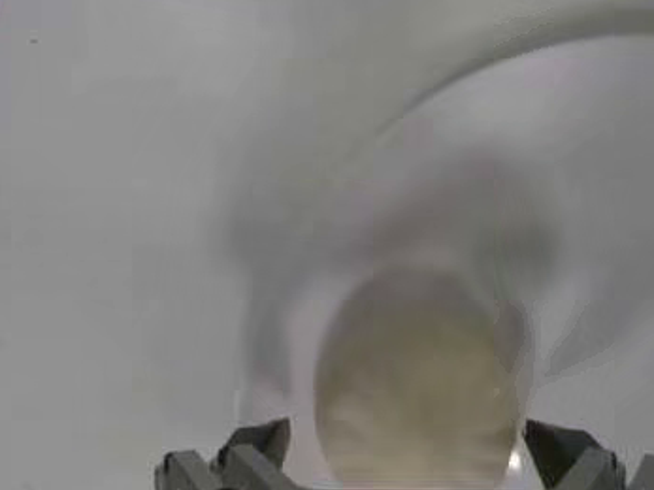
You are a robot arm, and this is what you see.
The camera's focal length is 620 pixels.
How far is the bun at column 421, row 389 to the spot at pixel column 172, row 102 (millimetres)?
163
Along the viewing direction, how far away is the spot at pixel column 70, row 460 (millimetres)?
276
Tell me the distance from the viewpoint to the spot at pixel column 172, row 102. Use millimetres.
279
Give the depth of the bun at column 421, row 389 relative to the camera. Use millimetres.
243
